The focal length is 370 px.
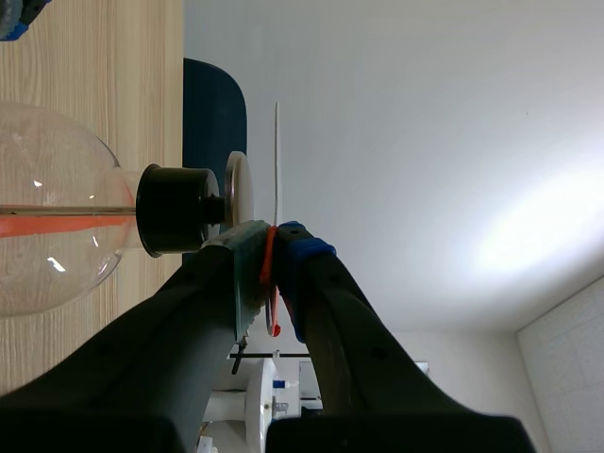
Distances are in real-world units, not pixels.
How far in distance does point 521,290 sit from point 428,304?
0.52 meters

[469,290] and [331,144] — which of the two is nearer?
[331,144]

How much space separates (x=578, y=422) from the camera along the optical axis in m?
2.03

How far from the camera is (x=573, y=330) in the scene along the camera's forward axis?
2.09 meters

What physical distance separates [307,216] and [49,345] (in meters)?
1.35

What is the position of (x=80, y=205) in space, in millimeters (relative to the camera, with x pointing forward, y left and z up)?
(141, 88, 7)

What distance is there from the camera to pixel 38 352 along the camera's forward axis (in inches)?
10.21

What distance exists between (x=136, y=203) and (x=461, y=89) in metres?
1.15

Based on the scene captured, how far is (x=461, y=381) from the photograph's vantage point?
246.8 centimetres

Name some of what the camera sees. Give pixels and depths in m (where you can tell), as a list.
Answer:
- metal cap (236, 202)
- black stopper (175, 224): 0.145 m
- paddle (276, 156)

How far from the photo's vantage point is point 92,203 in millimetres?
143

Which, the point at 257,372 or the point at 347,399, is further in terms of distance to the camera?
the point at 257,372

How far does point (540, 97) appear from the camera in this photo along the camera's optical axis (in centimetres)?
109.7

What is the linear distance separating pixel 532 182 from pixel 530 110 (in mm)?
358

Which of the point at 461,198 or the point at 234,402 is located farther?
the point at 234,402

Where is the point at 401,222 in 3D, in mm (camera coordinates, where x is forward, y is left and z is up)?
(1610, -409, 9)

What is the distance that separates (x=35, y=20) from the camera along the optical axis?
0.26 meters

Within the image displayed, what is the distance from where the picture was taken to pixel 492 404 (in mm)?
2384
